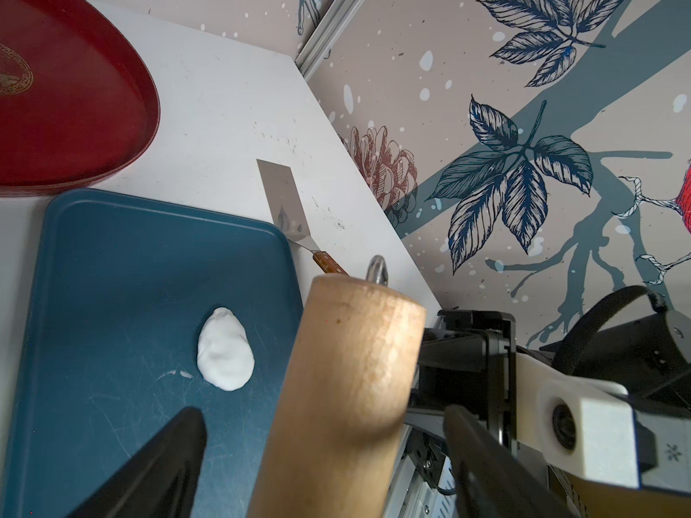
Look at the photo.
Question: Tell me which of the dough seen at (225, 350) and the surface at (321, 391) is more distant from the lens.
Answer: dough seen at (225, 350)

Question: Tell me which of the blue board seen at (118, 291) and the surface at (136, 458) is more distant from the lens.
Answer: blue board seen at (118, 291)

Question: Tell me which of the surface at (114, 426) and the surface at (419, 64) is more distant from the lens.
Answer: surface at (419, 64)

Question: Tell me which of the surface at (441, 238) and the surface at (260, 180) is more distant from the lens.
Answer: surface at (441, 238)

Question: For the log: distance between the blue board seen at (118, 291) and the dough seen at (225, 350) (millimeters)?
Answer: 114

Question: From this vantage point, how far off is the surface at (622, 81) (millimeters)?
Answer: 509

